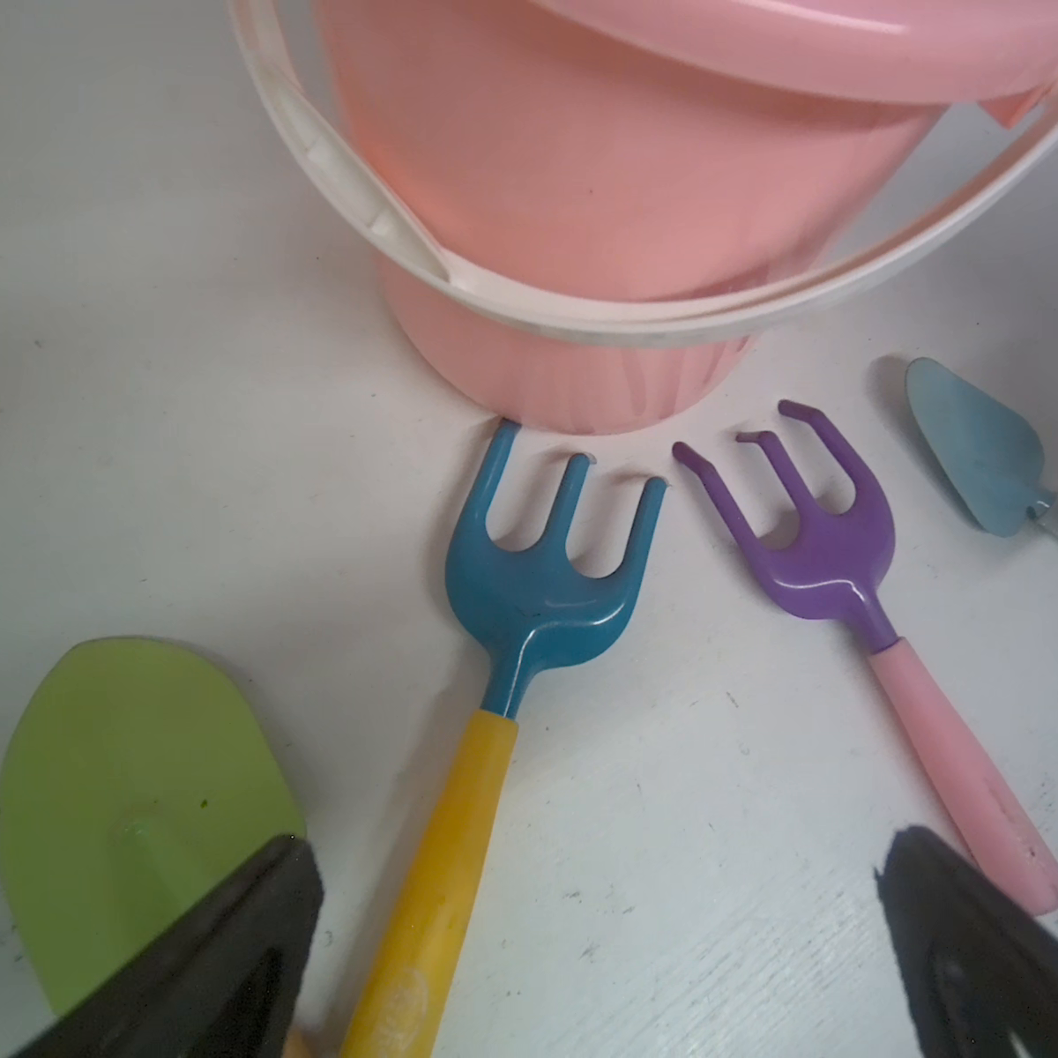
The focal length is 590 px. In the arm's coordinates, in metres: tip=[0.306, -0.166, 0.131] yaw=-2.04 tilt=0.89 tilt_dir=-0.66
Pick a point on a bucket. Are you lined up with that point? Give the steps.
Bucket: pixel (599, 174)
Going straight down, the gripper lands at: (525, 822)
Offset right in the image ≈ -0.004 m
Offset up in the image ≈ 0.121 m
Image right, in the arm's axes = (cos(yaw), sin(yaw)) = (cos(-2.04), sin(-2.04)) = (-0.452, -0.892)
Image up, in the arm's axes = (-sin(yaw), cos(yaw)) = (0.892, -0.452)
Move = offset right × image right + offset up × image up = -0.004 × (-0.452, -0.892) + 0.121 × (0.892, -0.452) = (0.110, -0.051) m
Goal = tip + move = (0.306, -0.166) + (0.110, -0.051) = (0.416, -0.217) m
Distance to move = √(0.110² + (-0.051)²) = 0.121 m
Lined up (within 0.02 m)? 0.121 ≥ 0.02, so no
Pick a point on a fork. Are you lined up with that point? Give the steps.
Fork: pixel (823, 575)
Going straight down, the gripper lands at: (525, 822)
Offset right in the image ≈ 0.117 m
Offset up in the image ≈ 0.086 m
Image right, in the arm's axes = (cos(yaw), sin(yaw)) = (cos(-2.04), sin(-2.04)) = (-0.452, -0.892)
Image up, in the arm's axes = (-sin(yaw), cos(yaw)) = (0.892, -0.452)
Move = offset right × image right + offset up × image up = 0.117 × (-0.452, -0.892) + 0.086 × (0.892, -0.452) = (0.024, -0.143) m
Goal = tip + move = (0.306, -0.166) + (0.024, -0.143) = (0.330, -0.309) m
Distance to move = √(0.024² + (-0.143)²) = 0.145 m
Lined up (within 0.02 m)? 0.145 ≥ 0.02, so no
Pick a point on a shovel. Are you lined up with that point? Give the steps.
Shovel: pixel (987, 446)
Going straight down, the gripper lands at: (525, 822)
Offset right in the image ≈ 0.226 m
Offset up in the image ≈ 0.158 m
Image right, in the arm's axes = (cos(yaw), sin(yaw)) = (cos(-2.04), sin(-2.04)) = (-0.452, -0.892)
Image up, in the arm's axes = (-sin(yaw), cos(yaw)) = (0.892, -0.452)
Move = offset right × image right + offset up × image up = 0.226 × (-0.452, -0.892) + 0.158 × (0.892, -0.452) = (0.039, -0.273) m
Goal = tip + move = (0.306, -0.166) + (0.039, -0.273) = (0.345, -0.439) m
Distance to move = √(0.039² + (-0.273)²) = 0.276 m
Lined up (within 0.02 m)? 0.276 ≥ 0.02, so no
